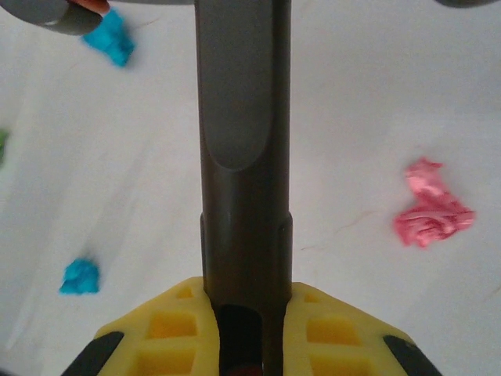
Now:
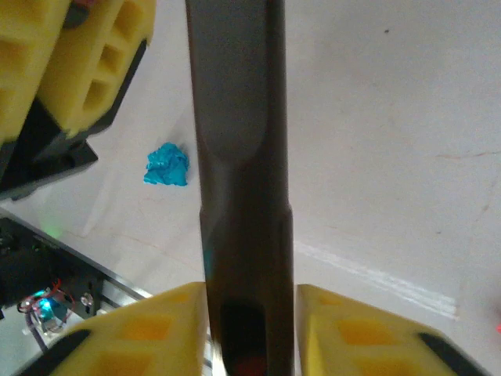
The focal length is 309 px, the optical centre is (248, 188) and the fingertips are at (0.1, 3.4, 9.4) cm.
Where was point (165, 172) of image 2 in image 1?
[78, 283]
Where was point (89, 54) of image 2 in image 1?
out of view
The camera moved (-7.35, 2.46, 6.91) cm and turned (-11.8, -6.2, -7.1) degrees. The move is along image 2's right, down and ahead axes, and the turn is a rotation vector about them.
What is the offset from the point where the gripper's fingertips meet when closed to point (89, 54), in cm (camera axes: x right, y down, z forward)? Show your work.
Same point in image 1: out of view, so can't triangulate
Estimated depth ≈ 8.1 cm
Right of the camera = (x - centre x) × depth / focal length = (89 - 248) × 8.1 / 309 = -4.2 cm
Down from the camera = (y - centre y) × depth / focal length = (54 - 188) × 8.1 / 309 = -3.5 cm
Offset = (right, down, depth) - fingertips = (-4.2, -3.5, 8.1) - (0.1, 3.4, 9.4) = (-4.3, -6.9, -1.3) cm
Would the fingertips close on that exact spot? no
